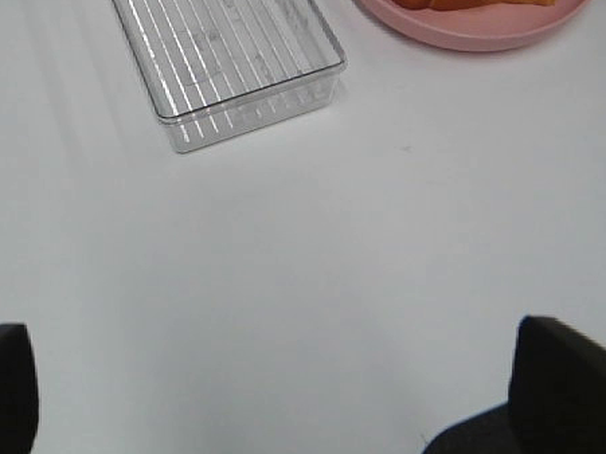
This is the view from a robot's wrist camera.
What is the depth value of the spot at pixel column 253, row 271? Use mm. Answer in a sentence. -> I'd say 420 mm.
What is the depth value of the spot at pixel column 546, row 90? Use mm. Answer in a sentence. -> I'd say 494 mm.
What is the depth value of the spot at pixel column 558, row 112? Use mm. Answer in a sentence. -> I'd say 485 mm.
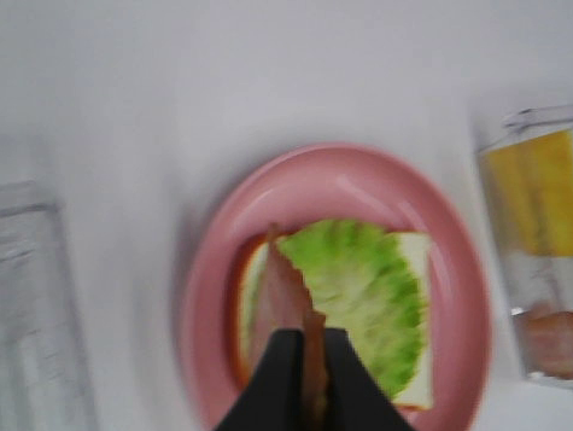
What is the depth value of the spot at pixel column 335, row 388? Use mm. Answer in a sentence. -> I'd say 92 mm.
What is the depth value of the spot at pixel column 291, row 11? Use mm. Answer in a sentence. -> I'd say 394 mm.
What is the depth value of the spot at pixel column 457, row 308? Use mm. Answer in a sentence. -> I'd say 394 mm.
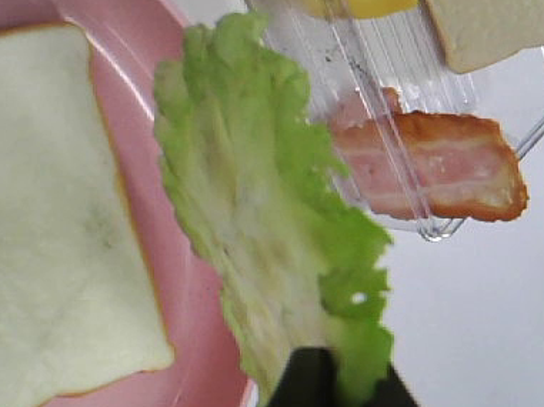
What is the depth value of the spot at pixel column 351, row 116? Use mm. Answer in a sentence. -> I'd say 273 mm.
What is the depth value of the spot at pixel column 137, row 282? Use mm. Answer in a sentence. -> I'd say 217 mm.
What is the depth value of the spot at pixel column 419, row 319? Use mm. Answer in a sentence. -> I'd say 343 mm.
